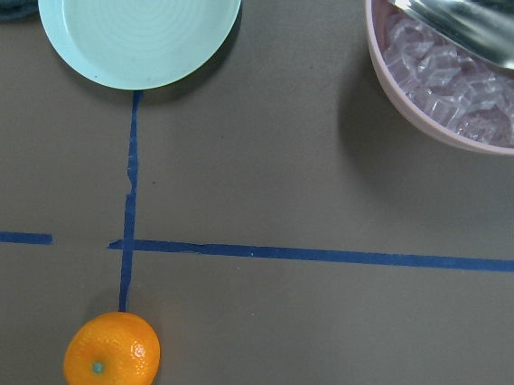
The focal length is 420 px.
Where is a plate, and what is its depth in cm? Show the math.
Pixel: (125, 44)
Endpoints: (51, 44), (220, 44)
Apparent size = 220 - 51 = 169 px
Physical size ≈ 15.2 cm
Distance from the camera = focal length * physical size / apparent size = 420 * 15.2 / 169 = 37.8 cm
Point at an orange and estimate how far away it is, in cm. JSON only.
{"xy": [112, 356], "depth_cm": 32.0}
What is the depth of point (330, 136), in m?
0.367
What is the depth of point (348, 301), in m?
0.362
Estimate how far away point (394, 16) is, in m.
0.313
